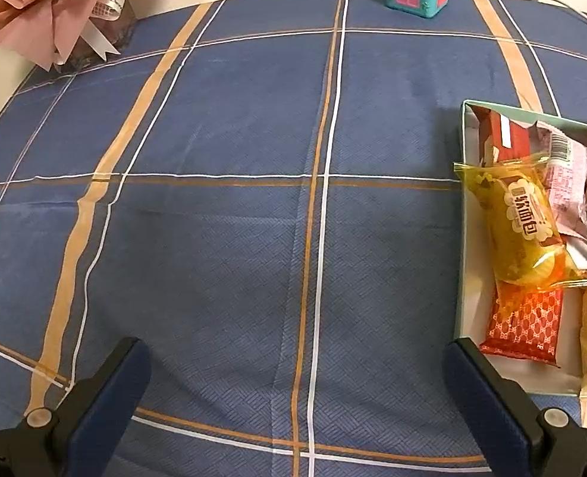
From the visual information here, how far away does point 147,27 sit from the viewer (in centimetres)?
50.8

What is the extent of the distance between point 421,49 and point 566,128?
0.603 ft

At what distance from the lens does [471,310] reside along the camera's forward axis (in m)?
0.219

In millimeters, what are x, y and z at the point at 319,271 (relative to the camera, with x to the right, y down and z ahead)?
(18, 23, 254)

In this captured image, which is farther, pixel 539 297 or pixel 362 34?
pixel 362 34

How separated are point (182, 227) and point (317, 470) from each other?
0.692 feet

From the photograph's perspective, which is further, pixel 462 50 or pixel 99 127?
pixel 99 127

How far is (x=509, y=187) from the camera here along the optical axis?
19.2 cm

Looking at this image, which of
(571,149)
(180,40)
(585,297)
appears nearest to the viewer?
(585,297)

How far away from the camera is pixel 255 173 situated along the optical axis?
30.7cm

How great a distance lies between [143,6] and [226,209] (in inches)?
19.54

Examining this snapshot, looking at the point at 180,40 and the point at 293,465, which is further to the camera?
the point at 180,40

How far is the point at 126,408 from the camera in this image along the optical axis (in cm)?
8.7

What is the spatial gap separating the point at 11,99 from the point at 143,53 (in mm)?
343

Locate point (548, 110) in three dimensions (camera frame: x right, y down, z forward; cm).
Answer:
(25.8, -13.0, 28.8)

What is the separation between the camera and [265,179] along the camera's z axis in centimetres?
30.2

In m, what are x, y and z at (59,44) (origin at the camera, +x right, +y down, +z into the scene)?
(-0.323, -0.267, 0.376)

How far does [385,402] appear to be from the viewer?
0.202 meters

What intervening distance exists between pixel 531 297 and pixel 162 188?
0.312 metres

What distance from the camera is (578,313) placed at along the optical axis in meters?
0.197

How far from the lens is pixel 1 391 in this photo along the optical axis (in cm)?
24.4

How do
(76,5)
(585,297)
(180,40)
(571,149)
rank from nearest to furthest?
(585,297) → (571,149) → (76,5) → (180,40)

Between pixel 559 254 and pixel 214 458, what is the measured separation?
0.248 m
